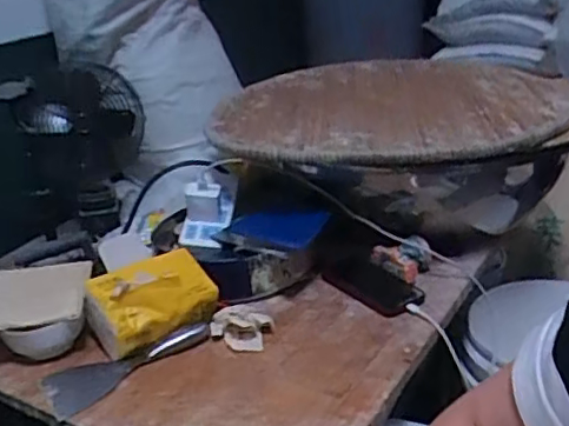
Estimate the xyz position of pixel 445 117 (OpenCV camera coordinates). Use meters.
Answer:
(0.250, -0.149, 1.060)

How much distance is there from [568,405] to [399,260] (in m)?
0.672

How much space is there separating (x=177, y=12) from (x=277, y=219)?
0.413 metres

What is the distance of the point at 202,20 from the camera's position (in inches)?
51.64

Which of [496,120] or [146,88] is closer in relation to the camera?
[496,120]

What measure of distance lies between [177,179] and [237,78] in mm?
407

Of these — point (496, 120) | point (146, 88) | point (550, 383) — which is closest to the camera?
point (550, 383)

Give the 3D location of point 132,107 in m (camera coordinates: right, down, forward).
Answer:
(-0.287, -0.199, 1.272)

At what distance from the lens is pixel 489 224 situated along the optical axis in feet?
3.574

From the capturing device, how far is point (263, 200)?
3.647 feet

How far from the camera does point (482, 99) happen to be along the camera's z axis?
112.0 cm

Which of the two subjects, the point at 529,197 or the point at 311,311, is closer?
the point at 311,311

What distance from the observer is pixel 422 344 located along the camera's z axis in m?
0.874

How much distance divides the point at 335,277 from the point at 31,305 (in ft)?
1.467

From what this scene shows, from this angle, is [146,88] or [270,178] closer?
[270,178]

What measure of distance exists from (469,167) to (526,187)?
0.569ft

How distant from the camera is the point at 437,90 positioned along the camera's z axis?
1.199m

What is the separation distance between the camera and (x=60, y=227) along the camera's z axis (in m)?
1.281

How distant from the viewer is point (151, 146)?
1.321m

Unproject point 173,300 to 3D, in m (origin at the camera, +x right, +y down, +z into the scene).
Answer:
(-0.146, 0.115, 0.888)

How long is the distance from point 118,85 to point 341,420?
80.6 centimetres

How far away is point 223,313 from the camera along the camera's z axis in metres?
0.908

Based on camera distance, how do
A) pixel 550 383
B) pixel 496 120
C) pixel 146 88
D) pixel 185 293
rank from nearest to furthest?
pixel 550 383 < pixel 185 293 < pixel 496 120 < pixel 146 88
